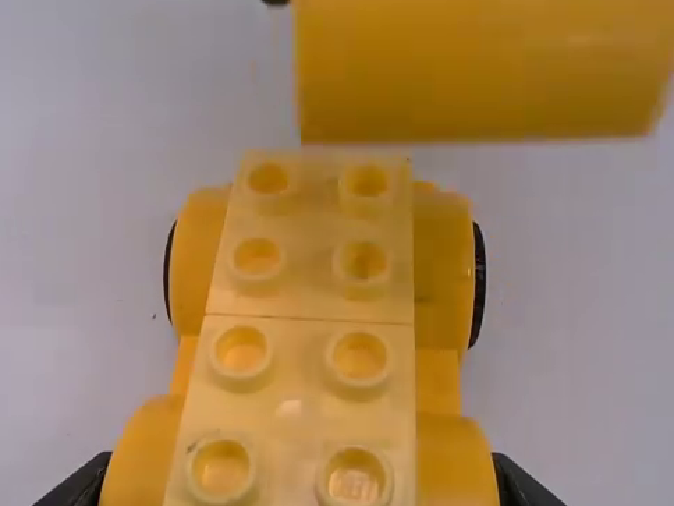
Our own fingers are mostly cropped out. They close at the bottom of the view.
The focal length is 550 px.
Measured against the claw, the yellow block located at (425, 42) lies right.
